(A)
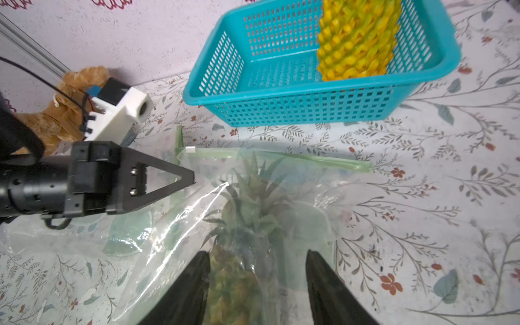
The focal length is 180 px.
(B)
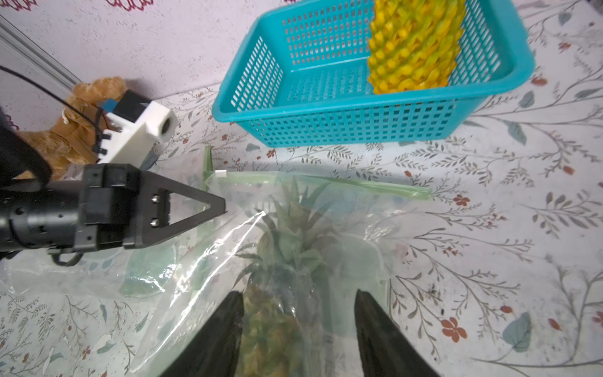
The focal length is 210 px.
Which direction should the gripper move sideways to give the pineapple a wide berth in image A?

left

